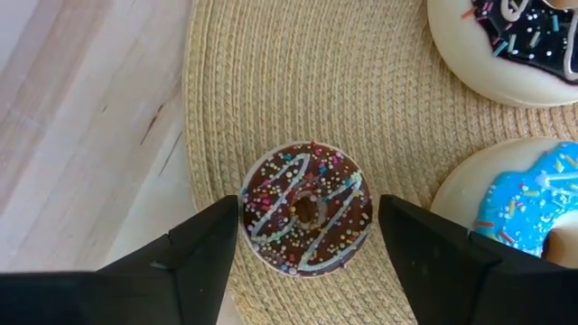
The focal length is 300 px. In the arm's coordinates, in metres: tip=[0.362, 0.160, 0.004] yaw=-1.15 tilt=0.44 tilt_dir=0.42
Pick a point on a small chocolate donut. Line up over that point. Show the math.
Small chocolate donut: at (306, 219)
Spot straight below the gripper: (316, 211)
Offset right in the image ≈ -0.004 m
Offset up in the image ≈ -0.002 m
Image right, in the arm's axes = (cos(yaw), sin(yaw)) = (cos(-1.15), sin(-1.15)) = (0.408, -0.913)
Image up, in the arm's axes = (-sin(yaw), cos(yaw)) = (0.913, 0.408)
Move = offset right × image right + offset up × image up = -0.004 × (0.408, -0.913) + (-0.002) × (0.913, 0.408) = (-0.003, 0.003) m
Goal = tip + move = (0.362, 0.160) + (-0.003, 0.003) = (0.359, 0.163) m
Distance to move = √((-0.003)² + 0.003²) = 0.004 m
Lined up before moving (within 0.02 m)? 0.004 < 0.02, so yes
